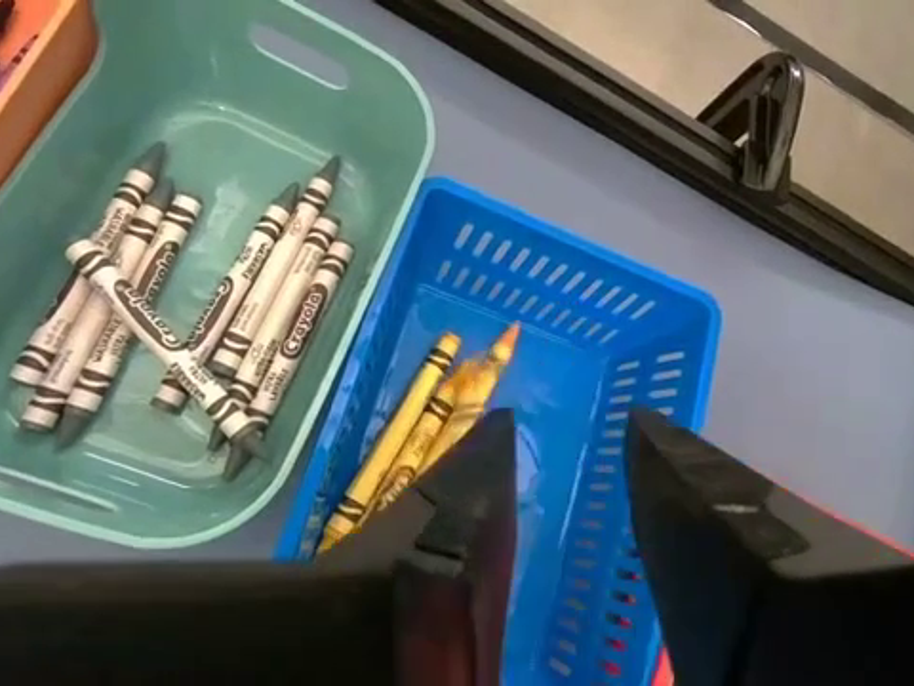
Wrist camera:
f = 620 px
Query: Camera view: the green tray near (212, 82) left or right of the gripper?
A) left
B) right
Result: A
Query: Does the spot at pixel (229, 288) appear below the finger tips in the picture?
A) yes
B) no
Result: B
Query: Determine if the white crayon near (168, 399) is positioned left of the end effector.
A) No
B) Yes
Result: B
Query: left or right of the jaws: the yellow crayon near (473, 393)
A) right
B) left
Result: B
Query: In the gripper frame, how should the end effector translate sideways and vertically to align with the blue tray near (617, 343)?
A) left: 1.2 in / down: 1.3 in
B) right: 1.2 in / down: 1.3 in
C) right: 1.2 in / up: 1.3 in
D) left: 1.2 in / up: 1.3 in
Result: B
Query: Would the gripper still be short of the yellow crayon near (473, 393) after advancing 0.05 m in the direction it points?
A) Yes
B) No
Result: A
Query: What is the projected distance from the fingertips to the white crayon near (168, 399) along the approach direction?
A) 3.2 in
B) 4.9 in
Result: A
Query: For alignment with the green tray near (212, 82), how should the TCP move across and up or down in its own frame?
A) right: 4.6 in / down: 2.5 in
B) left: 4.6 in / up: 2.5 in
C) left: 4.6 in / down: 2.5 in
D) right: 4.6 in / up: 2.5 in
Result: B
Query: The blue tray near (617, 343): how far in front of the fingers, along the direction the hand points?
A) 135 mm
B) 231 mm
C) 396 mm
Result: A
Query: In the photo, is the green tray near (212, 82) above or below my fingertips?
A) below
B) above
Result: B
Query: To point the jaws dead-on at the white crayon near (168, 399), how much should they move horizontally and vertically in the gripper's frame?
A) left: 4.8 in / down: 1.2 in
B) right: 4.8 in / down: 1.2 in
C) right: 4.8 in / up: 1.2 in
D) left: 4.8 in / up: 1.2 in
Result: A
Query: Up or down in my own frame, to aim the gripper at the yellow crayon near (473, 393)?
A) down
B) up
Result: A
